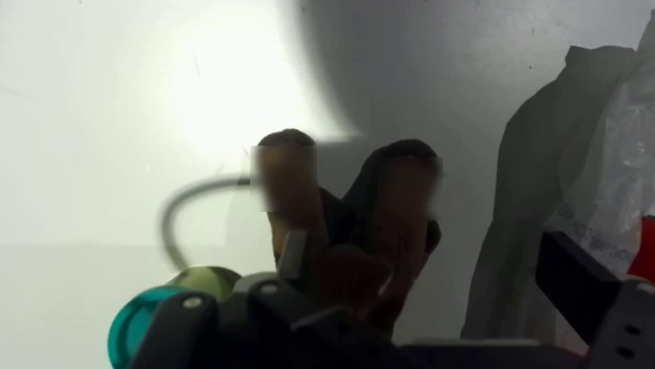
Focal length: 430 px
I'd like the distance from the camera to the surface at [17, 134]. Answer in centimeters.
23.6
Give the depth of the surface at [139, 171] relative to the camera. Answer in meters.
0.240
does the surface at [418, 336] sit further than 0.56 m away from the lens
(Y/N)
N
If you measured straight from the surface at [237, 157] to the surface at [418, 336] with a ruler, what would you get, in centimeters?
15.0
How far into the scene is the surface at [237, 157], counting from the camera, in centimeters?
23.9
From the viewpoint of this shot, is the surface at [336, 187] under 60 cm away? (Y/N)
Y
